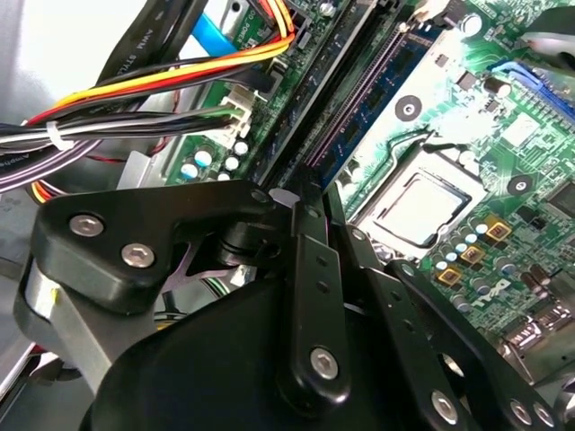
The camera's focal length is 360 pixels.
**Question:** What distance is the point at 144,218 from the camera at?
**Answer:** Around 8.4 cm.

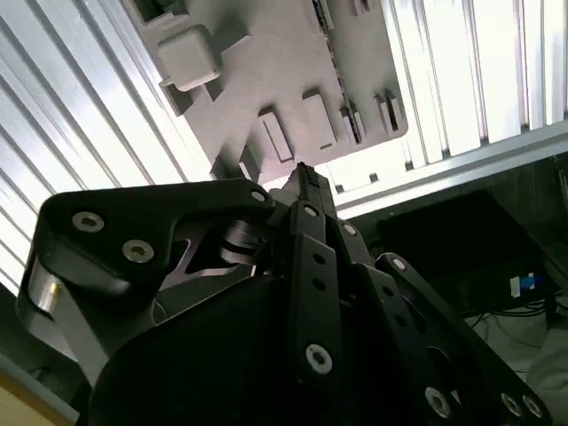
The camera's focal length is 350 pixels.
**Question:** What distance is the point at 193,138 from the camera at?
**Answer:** Around 37.6 cm.

